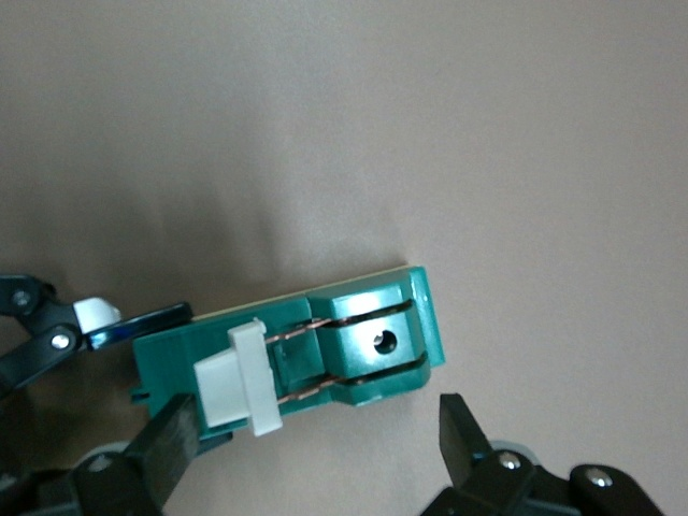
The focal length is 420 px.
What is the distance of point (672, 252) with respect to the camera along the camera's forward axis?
0.744 ft

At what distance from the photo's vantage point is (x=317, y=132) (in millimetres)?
193

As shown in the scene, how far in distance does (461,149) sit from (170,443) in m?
0.176

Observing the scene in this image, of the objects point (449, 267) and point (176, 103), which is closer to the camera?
point (176, 103)

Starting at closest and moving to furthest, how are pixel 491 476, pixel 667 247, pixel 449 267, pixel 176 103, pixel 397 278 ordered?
pixel 491 476
pixel 397 278
pixel 176 103
pixel 449 267
pixel 667 247

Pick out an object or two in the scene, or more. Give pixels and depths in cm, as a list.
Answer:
- white slider (238, 376): 14.3 cm

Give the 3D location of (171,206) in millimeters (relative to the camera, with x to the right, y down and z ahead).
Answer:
(-77, -23, 183)

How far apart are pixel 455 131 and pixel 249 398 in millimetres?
154

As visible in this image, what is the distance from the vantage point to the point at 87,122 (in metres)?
0.177

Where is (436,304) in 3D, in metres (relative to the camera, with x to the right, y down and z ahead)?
(0.044, 0.022, 0.204)

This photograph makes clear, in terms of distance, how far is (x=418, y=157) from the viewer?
0.202 meters

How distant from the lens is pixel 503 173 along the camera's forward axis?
210 mm

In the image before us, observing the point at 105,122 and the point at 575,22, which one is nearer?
the point at 105,122

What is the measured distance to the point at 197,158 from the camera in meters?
0.184

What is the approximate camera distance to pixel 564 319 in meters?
0.216

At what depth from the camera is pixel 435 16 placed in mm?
203

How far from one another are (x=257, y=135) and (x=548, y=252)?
156 millimetres

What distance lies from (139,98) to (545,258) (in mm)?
208
